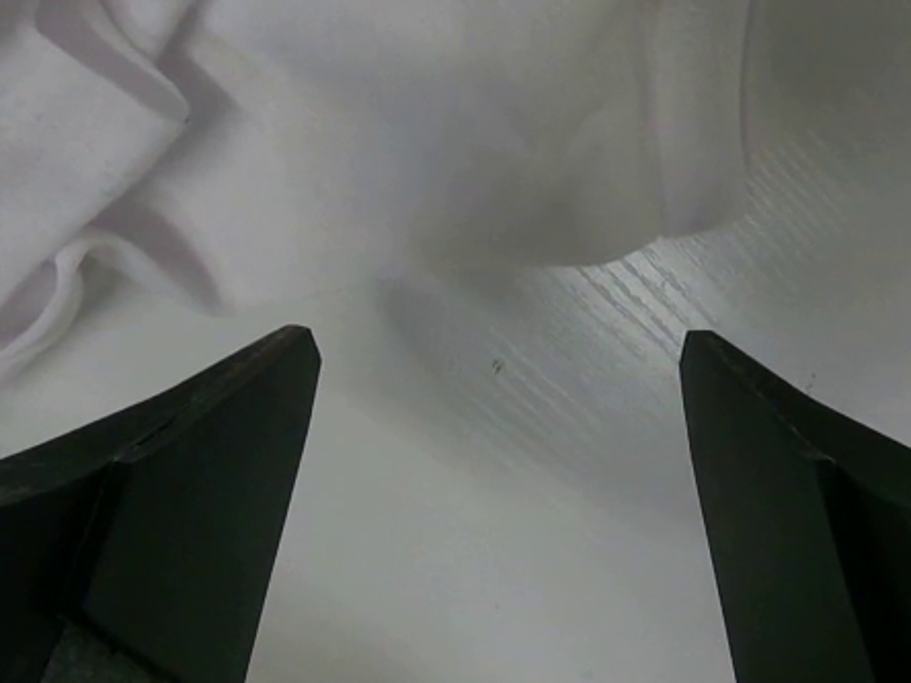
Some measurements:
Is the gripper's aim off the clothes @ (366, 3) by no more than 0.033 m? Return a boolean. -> False
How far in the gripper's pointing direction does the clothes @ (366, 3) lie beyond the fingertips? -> 0.040 m
